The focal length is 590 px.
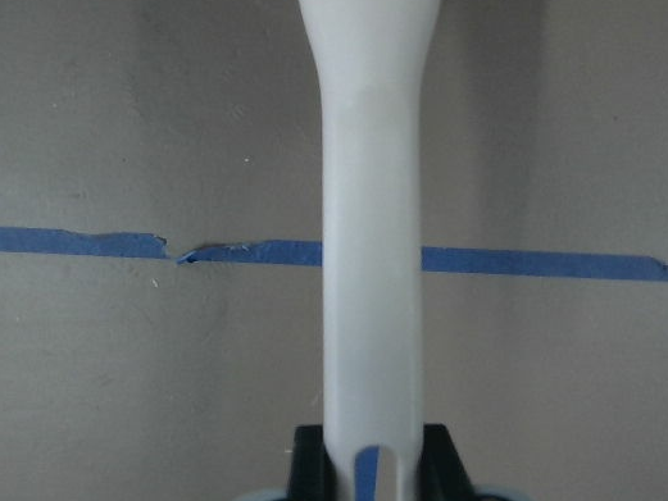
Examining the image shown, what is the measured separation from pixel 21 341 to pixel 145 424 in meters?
0.061

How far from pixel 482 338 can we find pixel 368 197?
119 mm

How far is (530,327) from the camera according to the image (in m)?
0.234

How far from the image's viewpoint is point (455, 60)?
20.3cm

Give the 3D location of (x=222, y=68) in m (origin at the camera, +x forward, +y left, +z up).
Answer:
(0.205, 0.039, 0.063)

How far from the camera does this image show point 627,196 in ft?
0.714

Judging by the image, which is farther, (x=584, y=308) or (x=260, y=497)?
(x=260, y=497)

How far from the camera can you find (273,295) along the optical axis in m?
0.232

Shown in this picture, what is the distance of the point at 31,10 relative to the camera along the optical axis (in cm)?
20.0

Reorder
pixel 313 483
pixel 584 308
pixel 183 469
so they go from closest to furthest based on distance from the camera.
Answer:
pixel 313 483 < pixel 584 308 < pixel 183 469

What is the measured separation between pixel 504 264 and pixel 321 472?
0.124 metres

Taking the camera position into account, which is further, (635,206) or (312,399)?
(312,399)

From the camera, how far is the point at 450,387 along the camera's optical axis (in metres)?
0.243

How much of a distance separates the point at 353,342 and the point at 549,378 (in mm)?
134

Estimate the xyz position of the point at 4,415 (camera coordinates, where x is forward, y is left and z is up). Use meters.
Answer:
(0.250, 0.139, -0.070)

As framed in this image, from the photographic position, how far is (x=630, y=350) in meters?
0.237

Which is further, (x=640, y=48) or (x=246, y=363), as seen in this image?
(x=246, y=363)

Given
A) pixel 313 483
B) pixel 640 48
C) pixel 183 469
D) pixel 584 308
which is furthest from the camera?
pixel 183 469

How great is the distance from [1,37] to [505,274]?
0.658 feet

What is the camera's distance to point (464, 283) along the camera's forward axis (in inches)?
9.01

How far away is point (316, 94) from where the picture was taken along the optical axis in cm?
20.8

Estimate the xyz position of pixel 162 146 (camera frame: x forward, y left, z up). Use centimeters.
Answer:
(21.4, 6.2, 3.8)

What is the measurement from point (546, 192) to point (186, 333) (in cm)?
14.9
